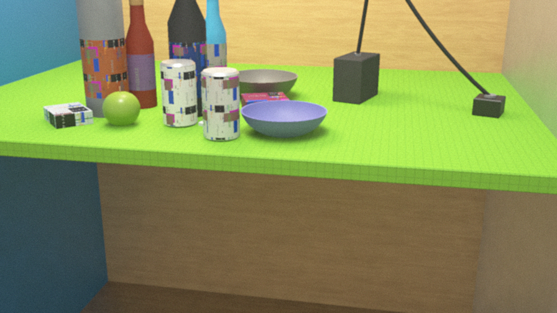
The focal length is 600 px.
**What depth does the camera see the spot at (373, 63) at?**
136 centimetres

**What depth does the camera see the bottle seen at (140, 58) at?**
125 centimetres

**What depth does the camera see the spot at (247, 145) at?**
105 centimetres

